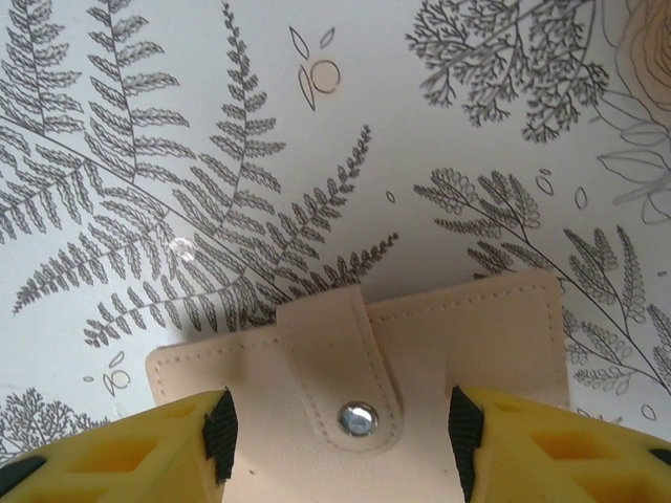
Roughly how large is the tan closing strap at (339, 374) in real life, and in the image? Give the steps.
Physical size ~ 4.3 cm
Edge pixels: (313, 297), (366, 451)
Size in the image = sqrt((366 - 313)**2 + (451 - 297)**2) = 163 px
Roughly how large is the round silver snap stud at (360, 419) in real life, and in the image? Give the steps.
Physical size ~ 1.0 cm
Edge pixels: (338, 419), (377, 419)
Size in the image = 377 - 338 = 39 px
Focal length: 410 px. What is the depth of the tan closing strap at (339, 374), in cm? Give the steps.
Distance from the camera = focal length * physical size / size in the image = 410 * 4.3 / 163 = 10.8 cm
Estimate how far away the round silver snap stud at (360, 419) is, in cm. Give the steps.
Distance from the camera = focal length * physical size / size in the image = 410 * 1.0 / 39 = 10.5 cm
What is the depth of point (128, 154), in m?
0.10
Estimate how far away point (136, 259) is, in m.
0.11
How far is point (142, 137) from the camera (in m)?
0.10
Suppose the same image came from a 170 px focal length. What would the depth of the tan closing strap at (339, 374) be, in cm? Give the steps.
Distance from the camera = focal length * physical size / size in the image = 170 * 4.3 / 163 = 4.5 cm
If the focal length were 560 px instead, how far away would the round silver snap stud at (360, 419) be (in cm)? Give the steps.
Distance from the camera = focal length * physical size / size in the image = 560 * 1.0 / 39 = 14.4 cm
